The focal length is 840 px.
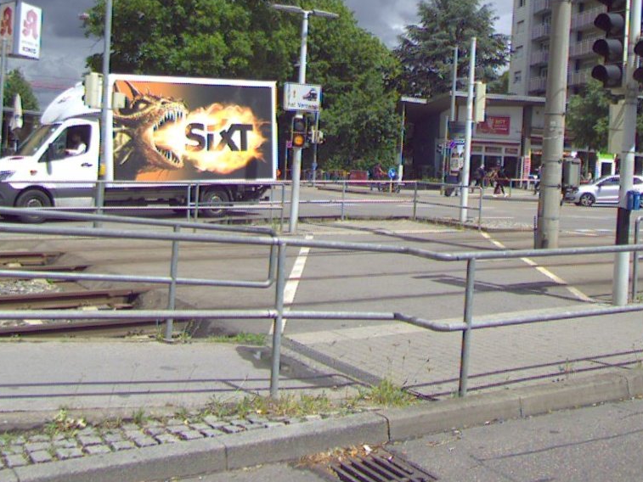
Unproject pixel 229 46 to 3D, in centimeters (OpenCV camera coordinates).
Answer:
(-335, -678, 2973)

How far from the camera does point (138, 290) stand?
9056mm

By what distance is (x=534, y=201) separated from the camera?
14051 mm

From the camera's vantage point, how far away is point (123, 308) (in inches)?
346

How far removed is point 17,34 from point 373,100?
39.7m

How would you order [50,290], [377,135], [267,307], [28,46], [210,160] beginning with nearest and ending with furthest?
1. [267,307]
2. [50,290]
3. [210,160]
4. [28,46]
5. [377,135]

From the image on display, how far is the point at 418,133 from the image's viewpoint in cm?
6628

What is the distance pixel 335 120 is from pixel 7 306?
175 feet

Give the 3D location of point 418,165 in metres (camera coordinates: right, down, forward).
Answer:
(7.19, -5.48, 63.27)

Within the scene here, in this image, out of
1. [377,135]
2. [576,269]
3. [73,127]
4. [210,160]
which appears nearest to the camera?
[576,269]

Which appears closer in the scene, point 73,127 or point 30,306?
point 30,306

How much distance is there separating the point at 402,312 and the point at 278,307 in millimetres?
1189

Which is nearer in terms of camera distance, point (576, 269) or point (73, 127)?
point (576, 269)

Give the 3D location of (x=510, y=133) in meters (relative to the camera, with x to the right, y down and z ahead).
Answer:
(13.50, -7.50, 60.53)

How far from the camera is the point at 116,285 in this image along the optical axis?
358 inches

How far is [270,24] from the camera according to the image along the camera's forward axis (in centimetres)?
3127

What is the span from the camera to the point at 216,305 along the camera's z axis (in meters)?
8.03

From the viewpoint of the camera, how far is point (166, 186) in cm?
1955

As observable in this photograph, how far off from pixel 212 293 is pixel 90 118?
34.0 ft

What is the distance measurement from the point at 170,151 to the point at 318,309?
1156cm

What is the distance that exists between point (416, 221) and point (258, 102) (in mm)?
5066

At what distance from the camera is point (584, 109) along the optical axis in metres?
51.2
